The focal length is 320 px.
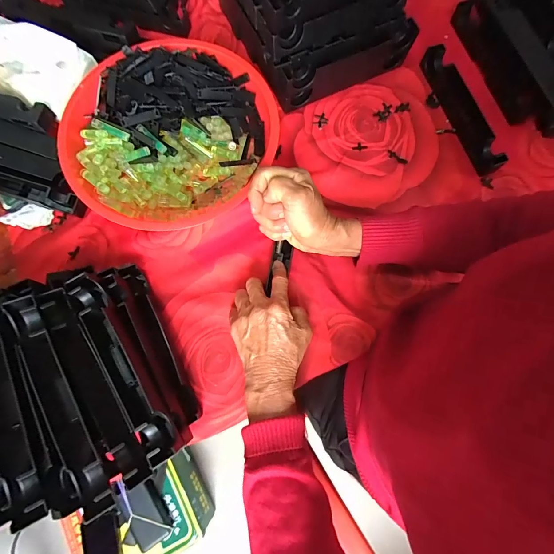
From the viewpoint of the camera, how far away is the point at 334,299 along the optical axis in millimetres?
396

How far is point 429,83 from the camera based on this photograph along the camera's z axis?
0.47 m

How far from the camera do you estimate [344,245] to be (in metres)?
0.35

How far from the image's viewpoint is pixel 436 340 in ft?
0.92

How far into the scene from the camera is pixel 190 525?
2.381ft

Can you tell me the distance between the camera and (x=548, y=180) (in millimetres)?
448

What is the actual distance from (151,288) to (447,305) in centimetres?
33.8

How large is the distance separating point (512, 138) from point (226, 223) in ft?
1.40

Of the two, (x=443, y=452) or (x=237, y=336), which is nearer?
(x=443, y=452)

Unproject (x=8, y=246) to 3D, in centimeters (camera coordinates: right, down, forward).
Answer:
(-35.0, -4.0, 42.3)

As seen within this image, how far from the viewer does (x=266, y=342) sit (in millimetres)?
337

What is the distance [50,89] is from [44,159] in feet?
0.29

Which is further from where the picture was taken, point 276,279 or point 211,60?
point 211,60

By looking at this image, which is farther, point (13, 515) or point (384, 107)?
point (384, 107)

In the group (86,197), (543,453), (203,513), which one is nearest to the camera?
(543,453)

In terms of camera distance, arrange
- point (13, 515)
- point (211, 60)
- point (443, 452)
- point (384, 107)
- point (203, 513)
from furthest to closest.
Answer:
point (203, 513) → point (384, 107) → point (211, 60) → point (13, 515) → point (443, 452)

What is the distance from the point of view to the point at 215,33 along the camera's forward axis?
0.49 m

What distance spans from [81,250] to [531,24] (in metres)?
0.69

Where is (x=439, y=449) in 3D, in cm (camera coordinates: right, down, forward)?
(10.0, 10.7, 20.0)

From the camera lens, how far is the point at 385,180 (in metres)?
0.44

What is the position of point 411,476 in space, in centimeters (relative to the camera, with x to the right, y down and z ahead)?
(9.2, 13.6, 22.1)

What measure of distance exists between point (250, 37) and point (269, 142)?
0.20 m

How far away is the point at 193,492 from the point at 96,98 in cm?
81.5
